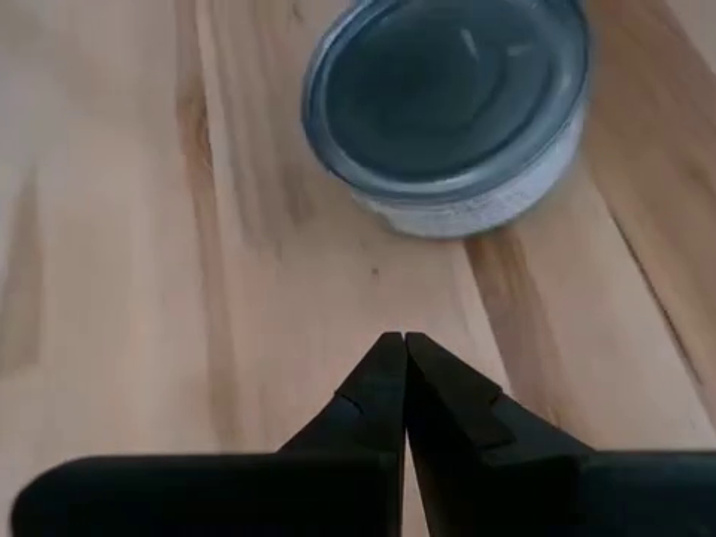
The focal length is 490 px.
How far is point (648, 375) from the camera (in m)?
0.13
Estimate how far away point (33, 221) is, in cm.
24.1
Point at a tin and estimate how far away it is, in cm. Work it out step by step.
Position in the image: (452, 112)
Endpoints: (302, 119), (583, 119)
Apparent size = 583 - 302 = 281 px
Physical size ~ 8.2 cm
Depth = focal length * physical size / apparent size = 490 * 8.2 / 281 = 14.3 cm
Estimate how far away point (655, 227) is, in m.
0.14
